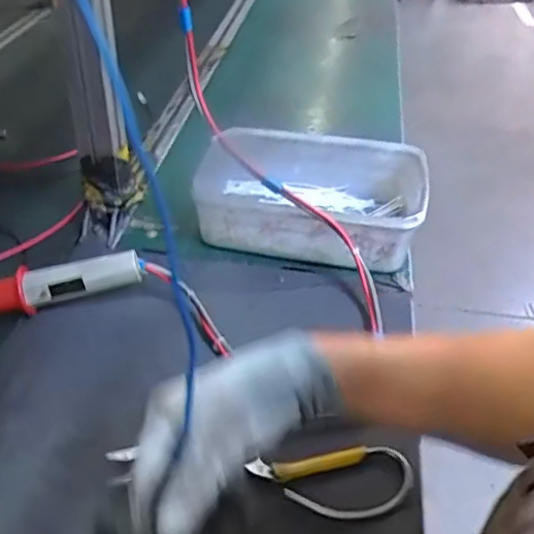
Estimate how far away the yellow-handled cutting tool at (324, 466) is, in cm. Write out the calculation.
Edge pixels: (251, 474), (405, 456)
Real size across the line of sight ≈ 10.5 cm
Size in pixels = sqrt((405 - 251)^2 + (474 - 456)^2) = 155 px
Focal length ≈ 610 px
Distance = focal length * real size / size in pixels = 610 * 10.5 / 155 = 41.3 cm
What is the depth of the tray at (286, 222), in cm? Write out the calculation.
Edge pixels: (190, 188), (427, 215)
Real size across the line of sight ≈ 24.5 cm
Size in pixels = sqrt((427 - 190)^2 + (215 - 188)^2) = 239 px
Distance = focal length * real size / size in pixels = 610 * 24.5 / 239 = 62.5 cm
